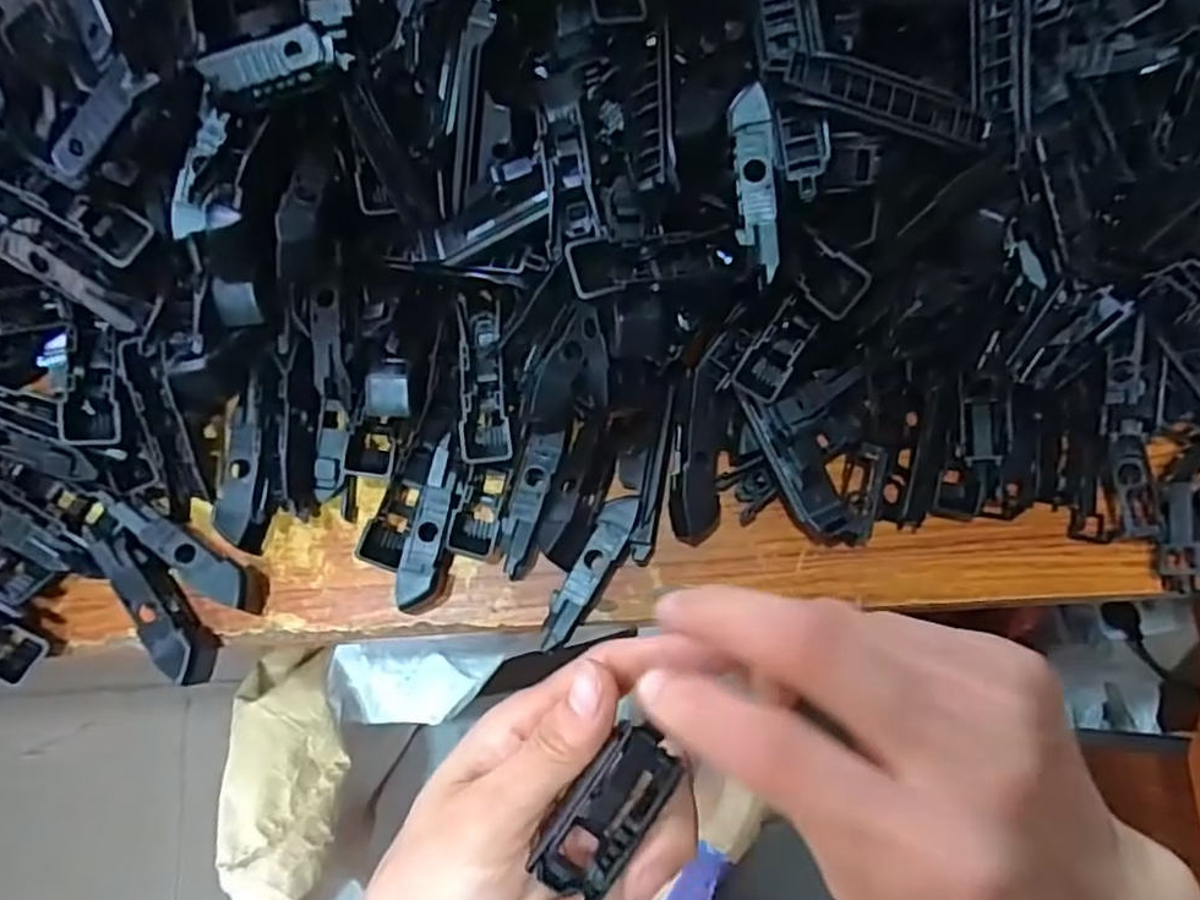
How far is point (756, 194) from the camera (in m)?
0.253
